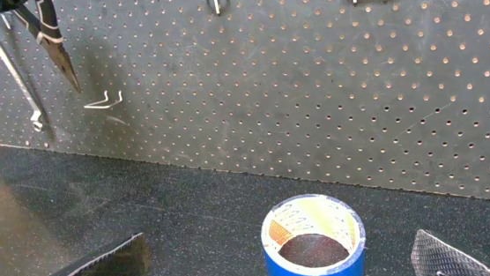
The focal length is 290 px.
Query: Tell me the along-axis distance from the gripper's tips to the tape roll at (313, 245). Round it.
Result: It's 14 cm.
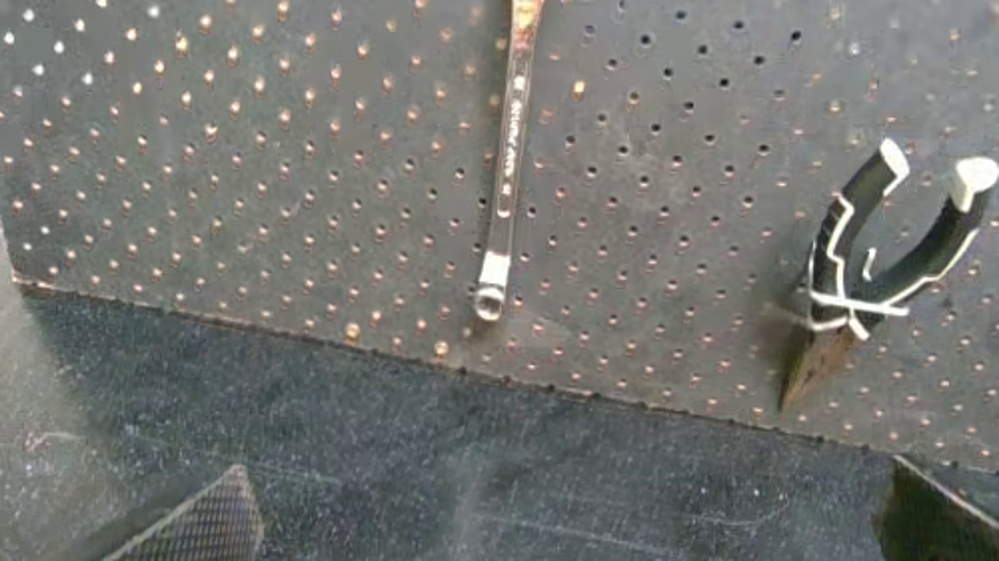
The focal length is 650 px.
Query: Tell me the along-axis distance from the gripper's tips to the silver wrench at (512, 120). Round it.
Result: It's 22 cm.
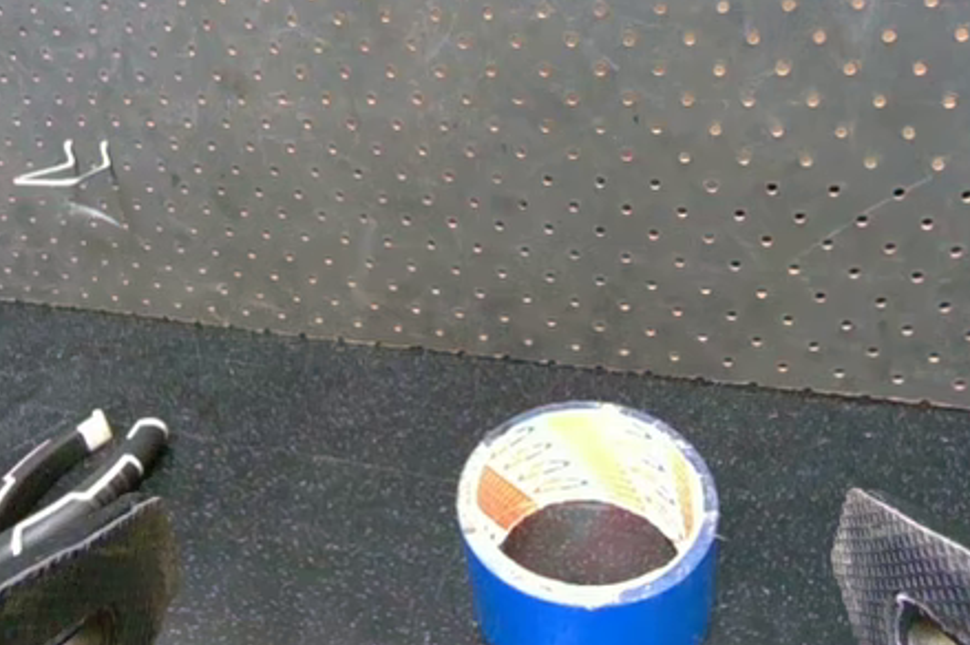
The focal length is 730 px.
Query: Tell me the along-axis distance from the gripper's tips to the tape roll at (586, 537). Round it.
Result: It's 14 cm.
